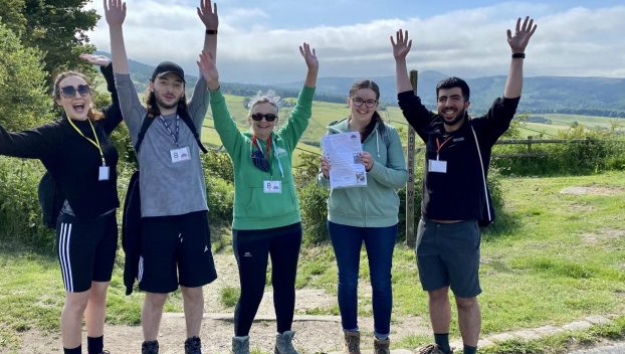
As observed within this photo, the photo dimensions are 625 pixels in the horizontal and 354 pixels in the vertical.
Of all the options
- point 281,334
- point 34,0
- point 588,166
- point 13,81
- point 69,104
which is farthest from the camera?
point 34,0

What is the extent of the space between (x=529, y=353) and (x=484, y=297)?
5.28 feet

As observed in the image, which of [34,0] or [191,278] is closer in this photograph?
[191,278]

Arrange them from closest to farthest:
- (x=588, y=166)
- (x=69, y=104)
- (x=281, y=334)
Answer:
(x=69, y=104) < (x=281, y=334) < (x=588, y=166)

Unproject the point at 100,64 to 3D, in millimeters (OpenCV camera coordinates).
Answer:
(-1710, -906, 3949)

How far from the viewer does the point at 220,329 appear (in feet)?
17.5

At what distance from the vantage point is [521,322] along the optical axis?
506 cm

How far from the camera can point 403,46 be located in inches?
171

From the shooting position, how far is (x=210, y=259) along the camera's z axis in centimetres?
379

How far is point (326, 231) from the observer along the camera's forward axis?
1034 centimetres

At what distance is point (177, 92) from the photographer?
370cm

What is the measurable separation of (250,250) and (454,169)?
1.68m

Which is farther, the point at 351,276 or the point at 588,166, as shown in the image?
the point at 588,166

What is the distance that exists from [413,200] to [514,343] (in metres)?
4.69

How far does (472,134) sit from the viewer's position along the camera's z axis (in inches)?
152

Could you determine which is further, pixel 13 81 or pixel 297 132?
pixel 13 81

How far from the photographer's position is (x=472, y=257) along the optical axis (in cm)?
389

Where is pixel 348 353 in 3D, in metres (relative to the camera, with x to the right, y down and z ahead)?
(0.29, 1.46, 4.13)

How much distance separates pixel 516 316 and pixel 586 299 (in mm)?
1057

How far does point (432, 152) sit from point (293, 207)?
1179 millimetres

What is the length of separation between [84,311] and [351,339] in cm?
216

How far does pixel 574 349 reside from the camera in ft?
14.8

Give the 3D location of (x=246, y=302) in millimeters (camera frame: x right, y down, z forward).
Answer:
(-527, 999, 3957)
